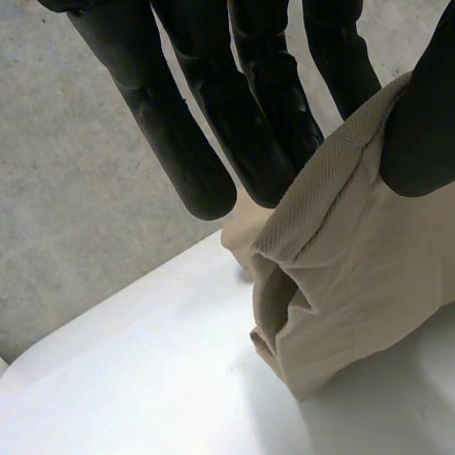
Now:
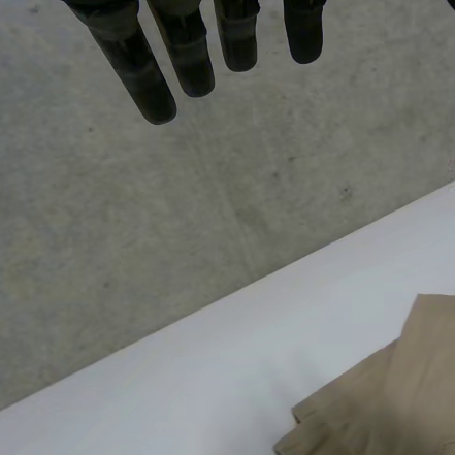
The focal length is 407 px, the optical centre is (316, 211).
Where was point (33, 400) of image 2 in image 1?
[138, 285]
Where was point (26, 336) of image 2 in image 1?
[120, 232]
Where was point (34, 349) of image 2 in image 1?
[128, 242]
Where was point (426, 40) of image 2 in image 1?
out of view
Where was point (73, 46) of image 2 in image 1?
out of view
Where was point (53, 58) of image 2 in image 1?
out of view
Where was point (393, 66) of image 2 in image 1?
out of view
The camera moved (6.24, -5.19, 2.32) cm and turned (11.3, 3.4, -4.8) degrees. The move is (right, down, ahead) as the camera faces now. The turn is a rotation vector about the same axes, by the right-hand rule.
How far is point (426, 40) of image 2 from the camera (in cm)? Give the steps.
Same point in image 1: out of view, so can't triangulate
Depth ≈ 79.9 cm
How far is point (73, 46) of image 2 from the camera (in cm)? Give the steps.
Same point in image 1: out of view, so can't triangulate
Depth ≈ 57.1 cm
